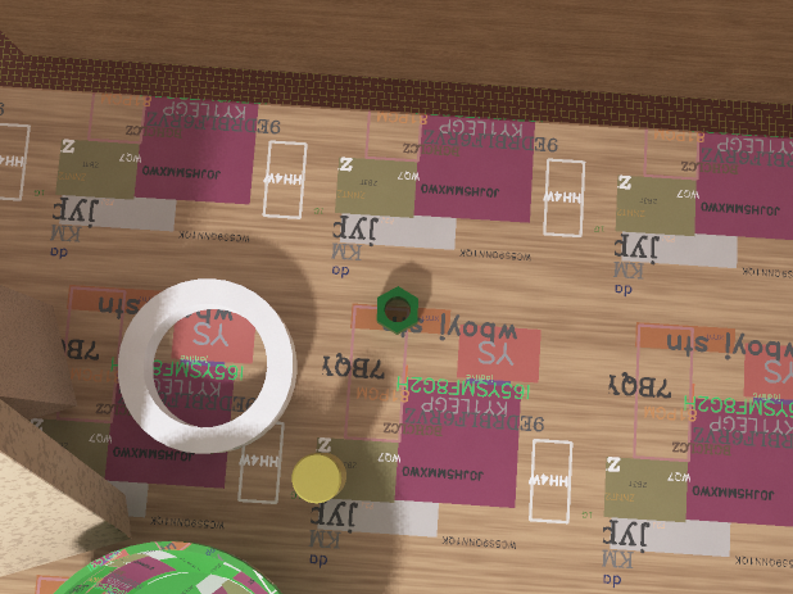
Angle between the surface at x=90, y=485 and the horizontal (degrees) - 90°
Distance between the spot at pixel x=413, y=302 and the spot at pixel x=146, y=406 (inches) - 6.9 inches
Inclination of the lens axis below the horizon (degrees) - 82°
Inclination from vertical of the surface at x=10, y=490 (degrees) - 18°
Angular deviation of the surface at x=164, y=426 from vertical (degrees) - 90°
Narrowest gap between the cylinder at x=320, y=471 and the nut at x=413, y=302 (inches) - 3.4 inches
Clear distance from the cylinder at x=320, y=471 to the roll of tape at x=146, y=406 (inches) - 1.2 inches
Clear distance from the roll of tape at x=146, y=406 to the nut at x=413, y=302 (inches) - 2.2 inches
